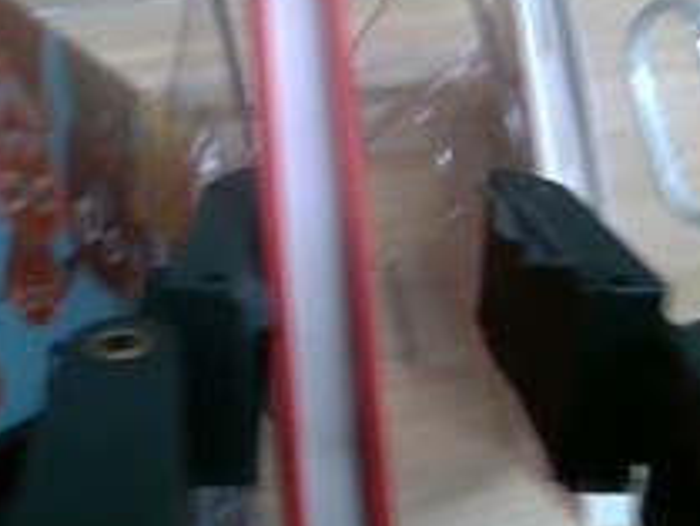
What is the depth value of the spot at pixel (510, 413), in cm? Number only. 34.7
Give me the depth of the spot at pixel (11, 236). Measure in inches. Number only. 5.7
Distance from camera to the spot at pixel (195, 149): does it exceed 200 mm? Yes
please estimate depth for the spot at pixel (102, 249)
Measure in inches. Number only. 7.5
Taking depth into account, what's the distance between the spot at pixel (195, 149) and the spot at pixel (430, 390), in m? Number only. 0.150
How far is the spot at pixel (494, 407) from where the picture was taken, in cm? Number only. 34.5
